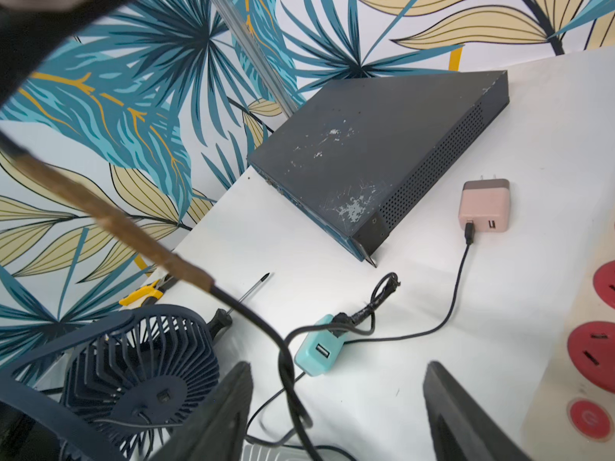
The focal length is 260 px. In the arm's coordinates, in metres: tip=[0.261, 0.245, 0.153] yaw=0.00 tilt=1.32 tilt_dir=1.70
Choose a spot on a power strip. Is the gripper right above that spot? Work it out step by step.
Power strip: at (600, 408)
Where the gripper would land: (430, 447)
Error right in the image ≈ 0.097 m
Error up in the image ≈ 0.004 m
Image right, in the arm's axes = (cos(yaw), sin(yaw)) = (cos(0.00), sin(0.00)) = (1.000, 0.000)
Image up, in the arm's axes = (-sin(yaw), cos(yaw)) = (0.000, 1.000)
Move = error right * image right + error up * image up = 0.097 * (1.000, 0.000) + 0.004 * (0.000, 1.000) = (0.097, 0.004) m
New position = tip + move = (0.261, 0.245) + (0.097, 0.004) = (0.358, 0.249) m
Length of the move = sqrt(0.097^2 + 0.004^2) = 0.097 m
Lined up (within 0.02 m)? 0.097 >= 0.02, so no
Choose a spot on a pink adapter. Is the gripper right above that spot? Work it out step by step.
Pink adapter: at (484, 199)
Where the gripper would land: (430, 447)
Error right in the image ≈ 0.103 m
Error up in the image ≈ 0.166 m
Image right, in the arm's axes = (cos(yaw), sin(yaw)) = (cos(0.00), sin(0.00)) = (1.000, 0.000)
Image up, in the arm's axes = (-sin(yaw), cos(yaw)) = (0.000, 1.000)
Move = error right * image right + error up * image up = 0.103 * (1.000, 0.000) + 0.166 * (0.000, 1.000) = (0.103, 0.166) m
New position = tip + move = (0.261, 0.245) + (0.103, 0.166) = (0.364, 0.411) m
Length of the move = sqrt(0.103^2 + 0.166^2) = 0.195 m
Lined up (within 0.02 m)? 0.195 >= 0.02, so no
